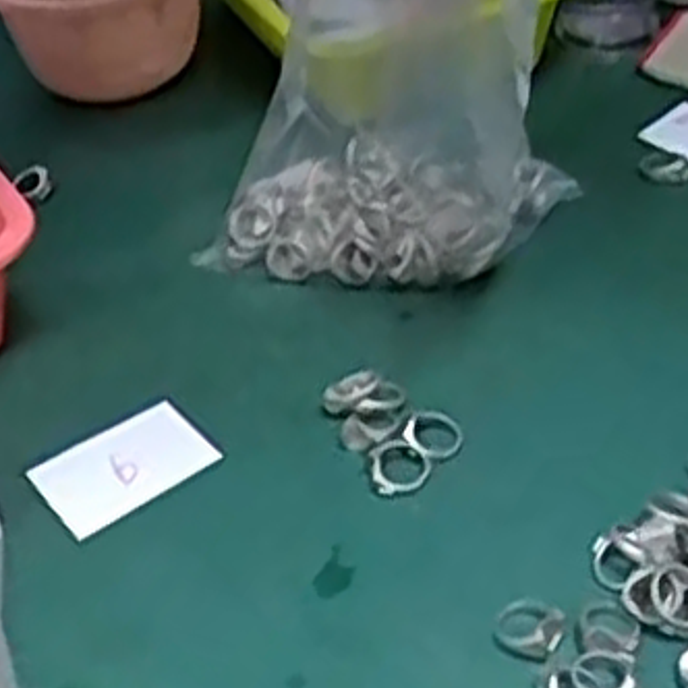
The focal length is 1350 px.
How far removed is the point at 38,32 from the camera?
84.5 cm

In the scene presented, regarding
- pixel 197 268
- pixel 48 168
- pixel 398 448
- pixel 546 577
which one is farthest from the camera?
pixel 48 168

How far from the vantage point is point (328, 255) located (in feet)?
2.373

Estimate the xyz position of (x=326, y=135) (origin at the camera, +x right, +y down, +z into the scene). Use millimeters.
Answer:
(-9, -107, 689)

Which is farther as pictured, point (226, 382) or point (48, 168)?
point (48, 168)

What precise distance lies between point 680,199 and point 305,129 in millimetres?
226

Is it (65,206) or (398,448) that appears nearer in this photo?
(398,448)

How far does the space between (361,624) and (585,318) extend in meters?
0.222

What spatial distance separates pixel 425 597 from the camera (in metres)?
0.560

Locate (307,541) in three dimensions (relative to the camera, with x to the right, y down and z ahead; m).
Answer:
(-0.015, 0.084, 0.583)

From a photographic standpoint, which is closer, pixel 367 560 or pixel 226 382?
pixel 367 560

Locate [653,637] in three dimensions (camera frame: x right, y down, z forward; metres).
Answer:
(0.119, 0.112, 0.523)

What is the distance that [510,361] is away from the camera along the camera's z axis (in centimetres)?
66.4

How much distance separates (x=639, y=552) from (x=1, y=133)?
20.81 inches

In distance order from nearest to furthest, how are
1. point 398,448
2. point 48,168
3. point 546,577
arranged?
point 546,577 → point 398,448 → point 48,168

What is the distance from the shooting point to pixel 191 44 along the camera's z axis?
0.879m

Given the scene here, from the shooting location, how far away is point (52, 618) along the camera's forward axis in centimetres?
56.5

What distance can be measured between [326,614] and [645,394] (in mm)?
196

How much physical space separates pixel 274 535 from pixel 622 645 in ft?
0.512

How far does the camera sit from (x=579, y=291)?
715 mm

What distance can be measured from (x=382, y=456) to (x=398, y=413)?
2.7 cm

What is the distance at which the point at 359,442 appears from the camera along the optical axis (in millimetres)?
621

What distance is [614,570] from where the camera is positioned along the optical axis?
0.550 meters
